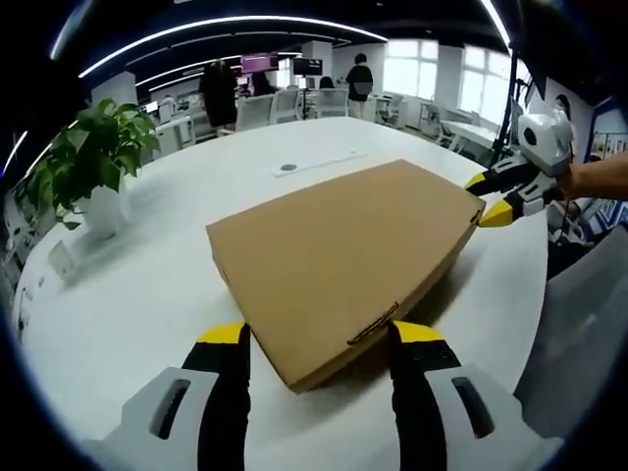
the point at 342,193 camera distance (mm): 202
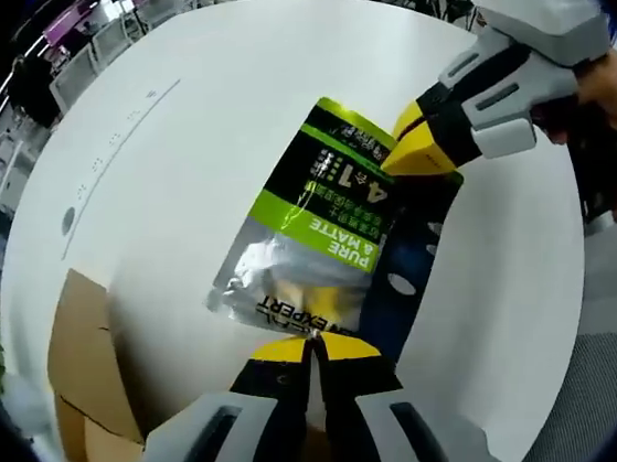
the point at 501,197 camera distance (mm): 144
